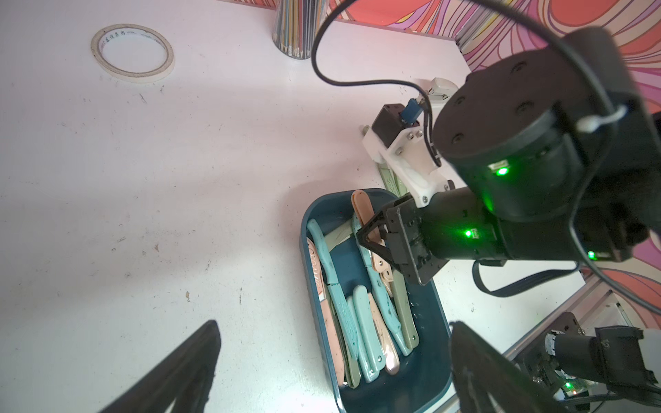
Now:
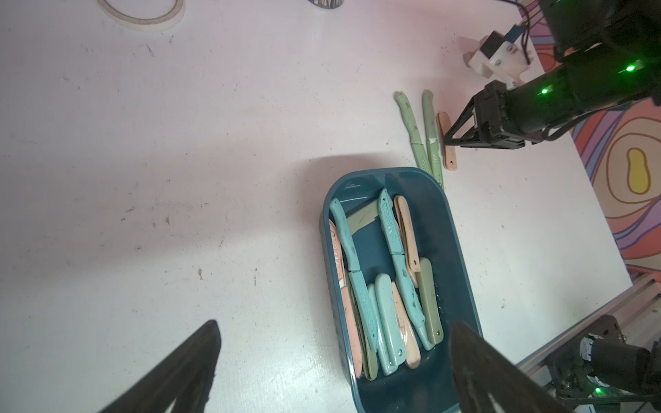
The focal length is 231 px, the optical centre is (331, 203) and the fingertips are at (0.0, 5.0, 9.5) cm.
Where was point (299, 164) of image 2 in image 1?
[279, 191]
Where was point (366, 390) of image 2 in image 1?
[350, 399]
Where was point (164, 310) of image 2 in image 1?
[152, 334]
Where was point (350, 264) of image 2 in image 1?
[329, 278]
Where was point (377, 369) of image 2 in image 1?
[359, 377]
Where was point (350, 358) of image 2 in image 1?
[332, 367]
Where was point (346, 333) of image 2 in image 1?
[327, 342]
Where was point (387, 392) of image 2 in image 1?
[370, 399]
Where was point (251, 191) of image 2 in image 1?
[235, 217]
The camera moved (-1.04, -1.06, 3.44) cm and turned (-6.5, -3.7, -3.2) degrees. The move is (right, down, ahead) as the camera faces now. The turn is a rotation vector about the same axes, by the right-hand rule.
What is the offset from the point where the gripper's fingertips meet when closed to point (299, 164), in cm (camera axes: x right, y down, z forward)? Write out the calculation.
Same point in image 1: (279, 191)
Lens distortion: small
Corrected for the turn = (279, 191) rotated by (6.5, 3.7, 3.2) degrees = (295, 162)
Shift in x = 295 - 299 = -4 px, too small to triangulate
Estimated depth ~ 30.3 cm
Right of the camera ~ -4.2 cm
Down from the camera ~ -4.8 cm
From the fingertips = (right, down, depth) - fingertips = (-4.2, -4.8, 30.3) - (0.0, 5.0, 9.5) = (-4.2, -9.8, 20.8) cm
Between the fingers? no
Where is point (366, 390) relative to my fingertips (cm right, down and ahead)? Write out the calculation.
Same point in image 1: (350, 399)
Lens distortion: small
Corrected for the turn = (350, 399) rotated by (6.5, 3.7, 3.2) degrees = (353, 360)
Shift in y = 360 - 390 = -30 px
Pixels from centre = 360 - 203 = 157 px
Depth = (focal length * move down - pixels from centre * move ahead) / shift = (231 * (-1.06) - 157 * 3.44) / (-30) = (-244.86 - 540.08) / (-30) = -784.94 / (-30) = 26.2 cm
Right of the camera ~ 4.0 cm
Down from the camera ~ 20.0 cm
From the fingertips = (right, down, depth) - fingertips = (4.0, 20.0, 26.2) - (0.0, 5.0, 9.5) = (4.0, 15.0, 16.7) cm
Between the fingers? no
